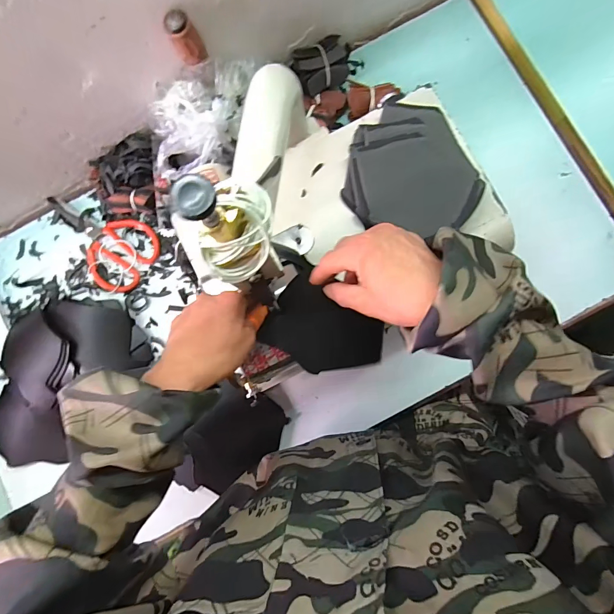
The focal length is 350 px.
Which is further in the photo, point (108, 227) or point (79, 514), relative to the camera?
point (108, 227)

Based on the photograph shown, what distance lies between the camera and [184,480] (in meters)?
0.504

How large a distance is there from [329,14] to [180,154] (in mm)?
300

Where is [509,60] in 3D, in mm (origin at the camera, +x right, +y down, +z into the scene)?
(312, -381, 541)

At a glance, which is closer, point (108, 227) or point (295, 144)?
point (295, 144)

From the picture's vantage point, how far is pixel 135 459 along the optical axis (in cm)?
24.2

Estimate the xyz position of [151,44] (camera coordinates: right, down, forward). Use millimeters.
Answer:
(-182, -307, 410)

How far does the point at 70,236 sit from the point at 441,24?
67.7cm

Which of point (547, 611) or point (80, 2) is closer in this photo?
point (547, 611)

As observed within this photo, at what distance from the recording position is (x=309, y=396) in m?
0.518

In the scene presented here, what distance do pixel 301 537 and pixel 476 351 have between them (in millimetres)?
200

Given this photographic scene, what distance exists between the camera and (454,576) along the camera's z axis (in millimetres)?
216

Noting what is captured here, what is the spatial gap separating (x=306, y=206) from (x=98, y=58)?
0.292 meters

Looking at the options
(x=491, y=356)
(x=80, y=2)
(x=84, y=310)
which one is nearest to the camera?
(x=491, y=356)

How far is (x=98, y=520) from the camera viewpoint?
24.8 centimetres

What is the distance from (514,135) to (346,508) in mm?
583

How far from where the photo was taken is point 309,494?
1.088ft

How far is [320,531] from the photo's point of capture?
286 mm

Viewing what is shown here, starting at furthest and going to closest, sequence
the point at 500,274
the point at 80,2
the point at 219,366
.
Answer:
the point at 80,2, the point at 219,366, the point at 500,274

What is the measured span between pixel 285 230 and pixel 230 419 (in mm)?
287

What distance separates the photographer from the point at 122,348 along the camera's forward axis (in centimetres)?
52.2

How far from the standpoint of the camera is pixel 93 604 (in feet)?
0.795

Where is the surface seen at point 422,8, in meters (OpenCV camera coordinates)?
(0.186, -0.479, 0.562)
